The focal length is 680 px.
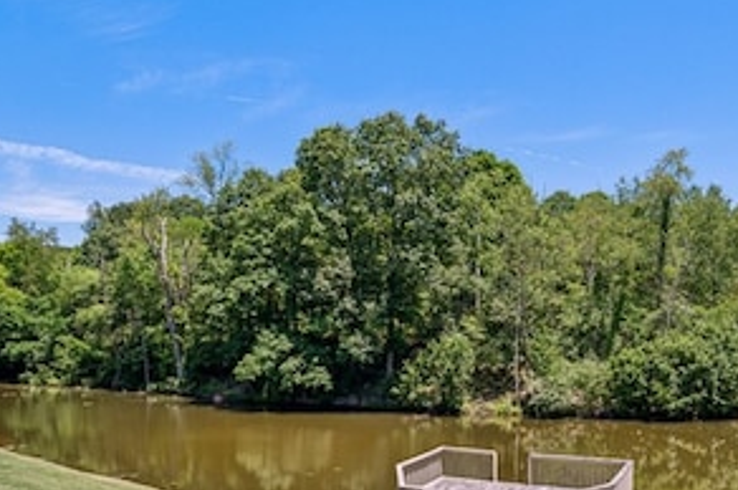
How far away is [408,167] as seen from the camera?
106ft

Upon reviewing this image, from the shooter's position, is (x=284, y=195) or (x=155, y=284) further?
(x=155, y=284)

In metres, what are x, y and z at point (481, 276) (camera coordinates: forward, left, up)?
(32.83, -5.57, -1.63)

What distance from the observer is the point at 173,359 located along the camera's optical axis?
39.8 metres

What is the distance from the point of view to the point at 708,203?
31574 millimetres

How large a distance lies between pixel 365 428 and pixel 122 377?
21.0 meters

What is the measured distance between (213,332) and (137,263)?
8212 millimetres

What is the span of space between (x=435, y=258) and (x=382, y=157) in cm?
522

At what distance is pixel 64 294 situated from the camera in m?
45.5

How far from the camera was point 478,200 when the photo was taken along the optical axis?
33984mm

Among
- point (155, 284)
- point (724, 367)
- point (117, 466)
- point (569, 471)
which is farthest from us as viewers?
point (155, 284)

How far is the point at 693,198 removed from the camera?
102 ft

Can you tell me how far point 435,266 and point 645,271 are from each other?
33.1 feet

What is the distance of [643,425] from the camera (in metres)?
24.8

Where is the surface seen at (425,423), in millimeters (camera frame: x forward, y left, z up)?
(26906, -2371, -7325)

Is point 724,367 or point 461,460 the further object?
point 724,367

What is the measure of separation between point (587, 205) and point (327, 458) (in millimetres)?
22505

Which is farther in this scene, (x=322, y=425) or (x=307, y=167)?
(x=307, y=167)

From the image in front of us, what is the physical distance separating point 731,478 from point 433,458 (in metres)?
8.04

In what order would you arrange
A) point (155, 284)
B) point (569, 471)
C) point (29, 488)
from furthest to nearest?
point (155, 284) > point (569, 471) > point (29, 488)

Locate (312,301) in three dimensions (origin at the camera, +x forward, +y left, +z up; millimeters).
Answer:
(32979, 2582, -2877)

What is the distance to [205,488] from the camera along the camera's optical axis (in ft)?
52.9

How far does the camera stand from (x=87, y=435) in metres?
24.7
